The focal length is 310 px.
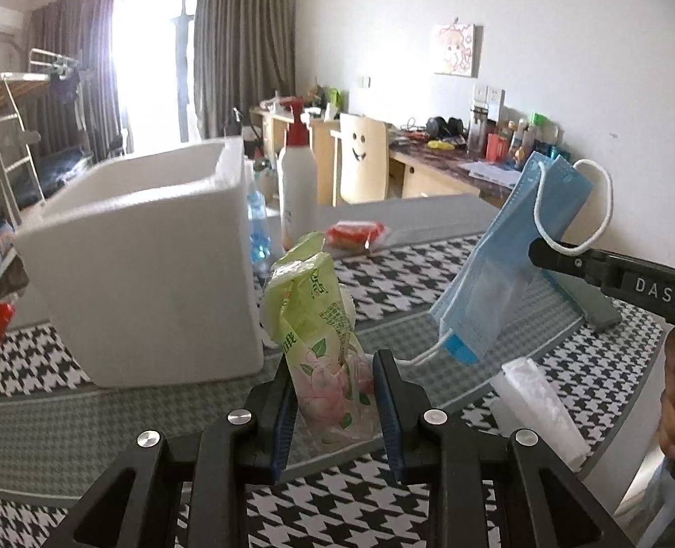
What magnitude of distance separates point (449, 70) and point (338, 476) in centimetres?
172.6

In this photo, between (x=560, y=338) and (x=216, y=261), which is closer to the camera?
(x=216, y=261)

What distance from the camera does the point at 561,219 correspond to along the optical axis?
0.149 m

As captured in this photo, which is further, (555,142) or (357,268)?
(555,142)

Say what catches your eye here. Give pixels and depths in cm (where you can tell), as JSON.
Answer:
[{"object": "open white foam box", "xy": [149, 271], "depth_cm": 16.4}, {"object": "small blue bottle", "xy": [257, 226]}, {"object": "mask", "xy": [509, 271], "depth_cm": 18.7}, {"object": "white pump bottle", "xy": [297, 191], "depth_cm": 32.5}, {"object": "red packet", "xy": [357, 234], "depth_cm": 41.5}, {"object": "houndstooth table", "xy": [92, 431], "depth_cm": 17.0}]

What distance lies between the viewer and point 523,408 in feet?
0.651

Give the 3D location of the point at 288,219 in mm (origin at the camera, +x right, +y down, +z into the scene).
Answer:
(-55, -62, 345)

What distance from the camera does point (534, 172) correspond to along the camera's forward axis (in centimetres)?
14.7

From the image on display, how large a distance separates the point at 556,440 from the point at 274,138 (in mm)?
2691

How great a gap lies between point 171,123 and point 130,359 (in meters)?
3.791

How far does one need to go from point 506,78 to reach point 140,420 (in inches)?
62.06

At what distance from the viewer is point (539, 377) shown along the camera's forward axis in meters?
0.226

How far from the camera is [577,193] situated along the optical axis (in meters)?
0.136

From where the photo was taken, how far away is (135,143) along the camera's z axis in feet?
9.355

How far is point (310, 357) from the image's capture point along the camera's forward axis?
0.302 ft

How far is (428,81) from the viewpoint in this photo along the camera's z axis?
144.0 cm

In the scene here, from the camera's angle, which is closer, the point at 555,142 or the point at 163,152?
the point at 163,152

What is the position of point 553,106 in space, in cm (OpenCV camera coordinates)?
(86.2, -67.7, 87.2)
